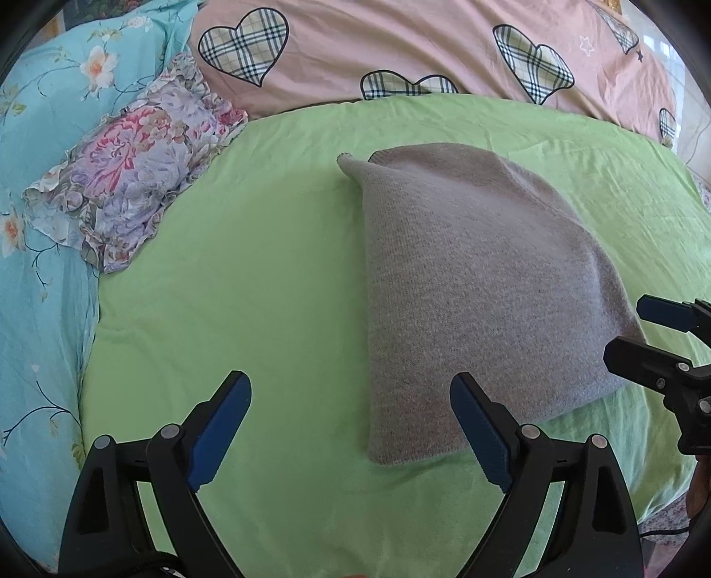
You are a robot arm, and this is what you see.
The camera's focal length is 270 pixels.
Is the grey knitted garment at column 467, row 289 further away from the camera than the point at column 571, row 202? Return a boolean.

false

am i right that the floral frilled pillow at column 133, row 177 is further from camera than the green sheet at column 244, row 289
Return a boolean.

true

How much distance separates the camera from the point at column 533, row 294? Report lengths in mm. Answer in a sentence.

The point at column 533, row 294 is at a depth of 147 mm.

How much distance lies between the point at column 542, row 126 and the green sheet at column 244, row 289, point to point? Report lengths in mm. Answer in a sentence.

Measured in 3D, the distance from the point at column 542, row 126 to the green sheet at column 244, row 289 is 599 mm.

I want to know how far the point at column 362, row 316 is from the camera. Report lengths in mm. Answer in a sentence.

The depth of the point at column 362, row 316 is 211 mm.

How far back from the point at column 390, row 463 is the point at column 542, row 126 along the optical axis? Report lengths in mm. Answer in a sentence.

The range offset of the point at column 542, row 126 beyond the point at column 390, row 463 is 234 mm.

